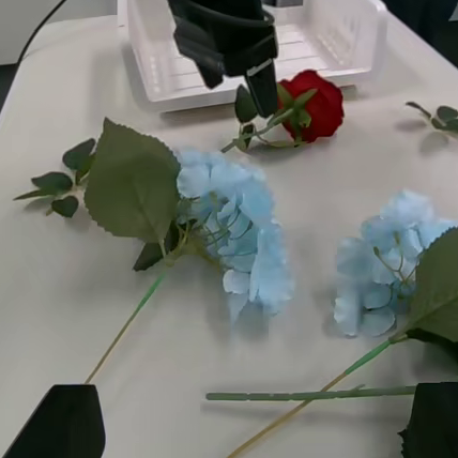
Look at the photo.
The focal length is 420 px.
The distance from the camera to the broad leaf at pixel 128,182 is 343 millimetres.
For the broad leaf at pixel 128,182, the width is 74 millimetres.
